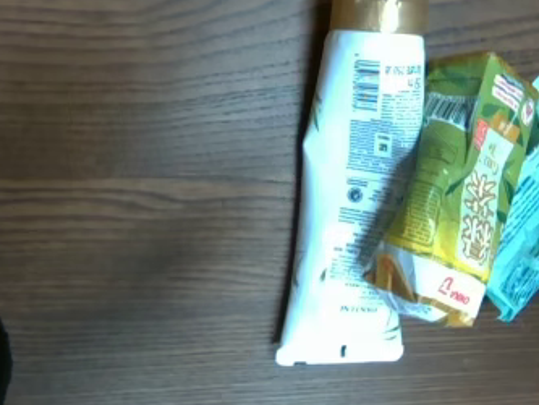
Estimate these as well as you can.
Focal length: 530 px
How much further along its pointing direction must the tool tip go to reach the level of the white barcode seen at (368,67)?
A. 180 millimetres
B. 310 millimetres
A
hmm, the white barcode seen at (368,67)... left of my hand or right?
A. left
B. right
B
